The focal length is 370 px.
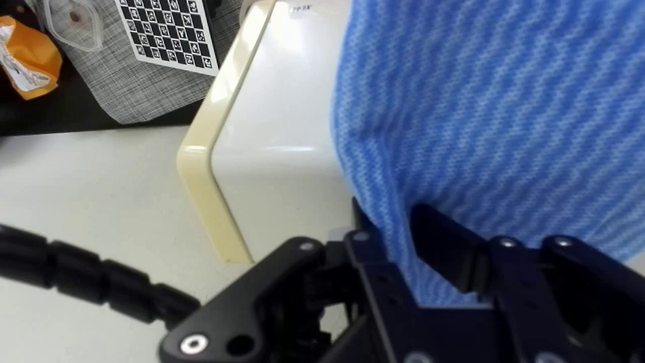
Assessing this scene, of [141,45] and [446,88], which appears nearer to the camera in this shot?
[446,88]

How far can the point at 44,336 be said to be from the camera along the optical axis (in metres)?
0.406

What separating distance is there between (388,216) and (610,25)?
3.73 inches

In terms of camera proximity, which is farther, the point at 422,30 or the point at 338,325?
the point at 338,325

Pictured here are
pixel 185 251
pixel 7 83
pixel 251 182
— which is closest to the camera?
pixel 251 182

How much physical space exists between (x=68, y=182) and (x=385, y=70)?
28.01 inches

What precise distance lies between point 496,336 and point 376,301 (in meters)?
0.027

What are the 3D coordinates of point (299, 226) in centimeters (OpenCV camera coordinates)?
(-1.3, 2.3, 19.0)

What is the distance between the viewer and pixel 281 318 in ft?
0.336

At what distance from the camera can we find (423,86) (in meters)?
0.133

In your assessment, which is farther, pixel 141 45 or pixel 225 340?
pixel 141 45

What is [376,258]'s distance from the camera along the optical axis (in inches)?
4.34

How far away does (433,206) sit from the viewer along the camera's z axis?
15.6 cm

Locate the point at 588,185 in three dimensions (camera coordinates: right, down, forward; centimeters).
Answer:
(10.3, 0.1, 14.4)

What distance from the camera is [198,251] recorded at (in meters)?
0.458

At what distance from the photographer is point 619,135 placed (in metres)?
0.133

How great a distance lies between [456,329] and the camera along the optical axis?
3.43 inches

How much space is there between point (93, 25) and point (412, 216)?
0.703 m

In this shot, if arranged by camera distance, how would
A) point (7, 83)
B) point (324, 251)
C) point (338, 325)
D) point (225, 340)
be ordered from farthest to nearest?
point (7, 83) → point (338, 325) → point (324, 251) → point (225, 340)

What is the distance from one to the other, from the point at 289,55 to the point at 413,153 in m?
0.107

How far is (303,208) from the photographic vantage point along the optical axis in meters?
0.182

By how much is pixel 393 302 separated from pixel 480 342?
2.1 cm

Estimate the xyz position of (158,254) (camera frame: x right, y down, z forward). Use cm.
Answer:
(-21.0, 9.0, 46.7)
